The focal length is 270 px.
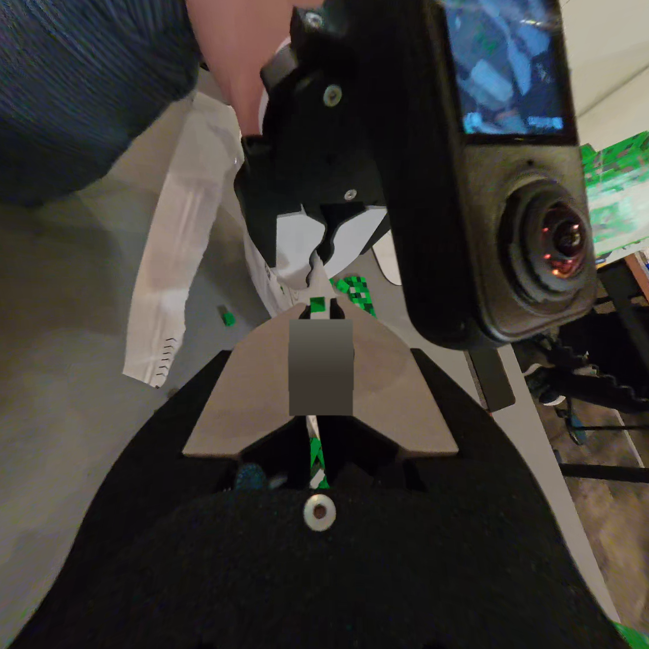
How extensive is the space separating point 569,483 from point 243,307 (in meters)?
2.597

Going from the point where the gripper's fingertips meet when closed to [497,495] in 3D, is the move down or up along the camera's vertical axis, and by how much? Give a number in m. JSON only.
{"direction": "down", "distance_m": 0.045}

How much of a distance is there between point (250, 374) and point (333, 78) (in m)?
0.089

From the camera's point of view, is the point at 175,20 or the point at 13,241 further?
the point at 13,241

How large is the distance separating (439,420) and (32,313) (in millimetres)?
273

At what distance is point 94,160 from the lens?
0.552 ft

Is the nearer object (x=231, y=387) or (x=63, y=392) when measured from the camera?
(x=231, y=387)

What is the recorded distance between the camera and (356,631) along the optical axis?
3.8 centimetres

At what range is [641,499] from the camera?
7.762ft

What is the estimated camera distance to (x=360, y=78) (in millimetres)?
66

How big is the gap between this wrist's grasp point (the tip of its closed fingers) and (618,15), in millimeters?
431

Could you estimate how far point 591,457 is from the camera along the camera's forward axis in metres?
2.152

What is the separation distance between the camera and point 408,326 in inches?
16.22

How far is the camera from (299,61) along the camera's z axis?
2.96 inches

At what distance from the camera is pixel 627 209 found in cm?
29.8

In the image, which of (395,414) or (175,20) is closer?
(395,414)

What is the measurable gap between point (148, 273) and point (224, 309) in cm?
11.4

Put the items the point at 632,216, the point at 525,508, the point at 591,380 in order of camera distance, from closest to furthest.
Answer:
the point at 525,508, the point at 632,216, the point at 591,380

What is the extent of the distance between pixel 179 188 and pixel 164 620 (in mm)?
178

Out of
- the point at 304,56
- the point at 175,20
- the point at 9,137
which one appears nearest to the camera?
the point at 304,56

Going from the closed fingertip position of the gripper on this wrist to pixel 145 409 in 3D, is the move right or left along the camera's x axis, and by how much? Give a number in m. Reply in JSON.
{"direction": "left", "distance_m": 0.138}

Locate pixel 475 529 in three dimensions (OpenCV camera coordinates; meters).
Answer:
(0.026, 0.036, 0.048)

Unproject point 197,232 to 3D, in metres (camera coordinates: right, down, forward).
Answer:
(-0.077, -0.056, 0.165)

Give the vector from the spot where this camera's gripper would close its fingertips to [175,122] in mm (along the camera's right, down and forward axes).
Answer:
(-170, -223, 170)

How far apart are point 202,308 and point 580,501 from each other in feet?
8.949

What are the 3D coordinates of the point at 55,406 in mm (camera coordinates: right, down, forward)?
(-184, 56, 186)

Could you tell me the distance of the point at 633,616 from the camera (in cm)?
171.1
